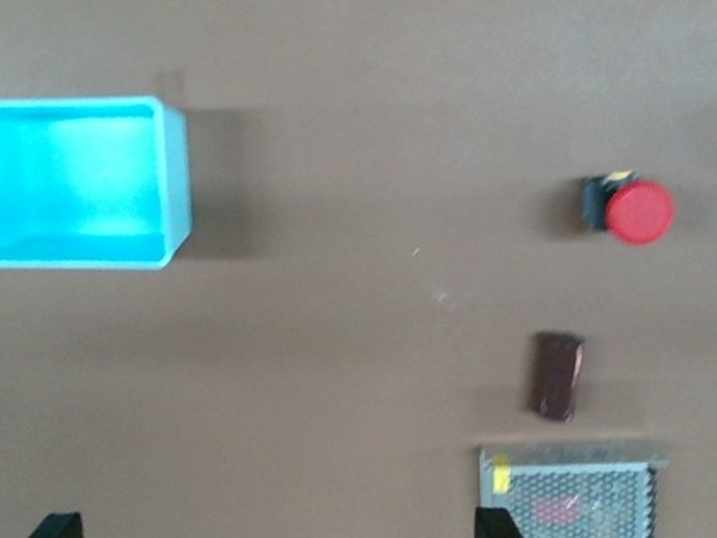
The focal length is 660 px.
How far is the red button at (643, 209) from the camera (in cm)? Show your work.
Physical span ≈ 3.9 cm
Edge pixels: (617, 236), (665, 188)
Span in the image = sqrt((665 - 617)^2 + (236 - 188)^2) = 68 px
Distance from the camera = focal length * physical span / span in the image = 660 * 3.9 / 68 = 37.9 cm
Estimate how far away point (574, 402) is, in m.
0.480
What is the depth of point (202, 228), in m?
0.499
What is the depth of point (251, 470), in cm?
54.1
